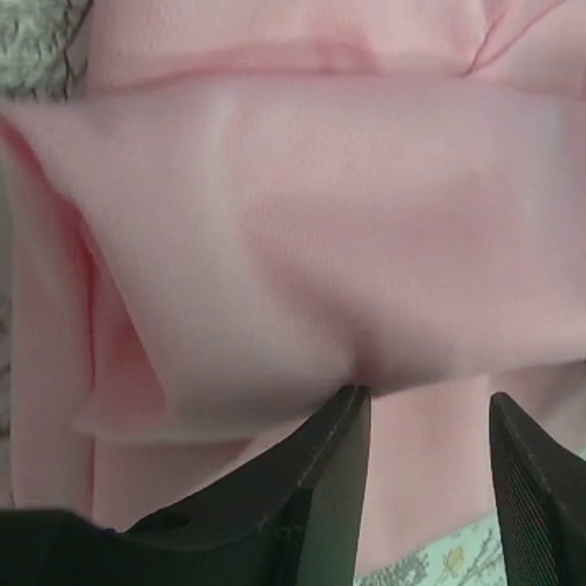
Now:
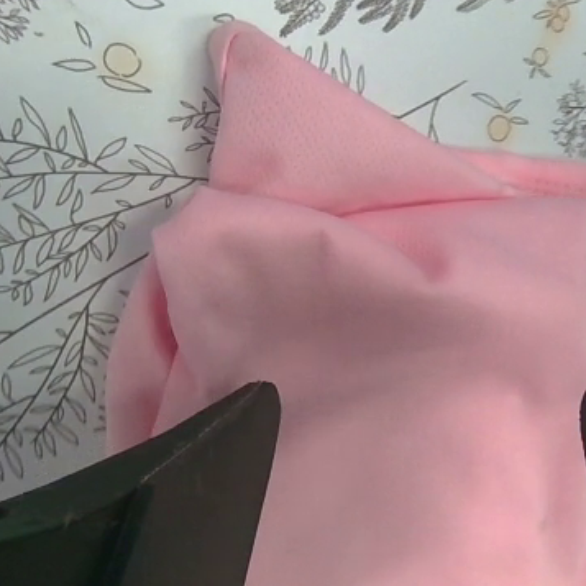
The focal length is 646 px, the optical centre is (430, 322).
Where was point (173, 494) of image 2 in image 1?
on the gripper
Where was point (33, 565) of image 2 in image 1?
on the gripper
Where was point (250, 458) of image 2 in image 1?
on the gripper
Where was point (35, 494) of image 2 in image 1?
on the gripper
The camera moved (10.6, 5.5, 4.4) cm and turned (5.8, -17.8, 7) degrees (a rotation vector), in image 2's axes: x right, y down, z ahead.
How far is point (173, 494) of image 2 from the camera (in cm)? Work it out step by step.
Same point in image 1: it moves with the camera, so can't triangulate
Estimated depth: about 9.3 cm
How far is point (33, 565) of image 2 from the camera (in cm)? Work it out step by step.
Same point in image 1: it moves with the camera, so can't triangulate
Estimated depth: about 6.0 cm
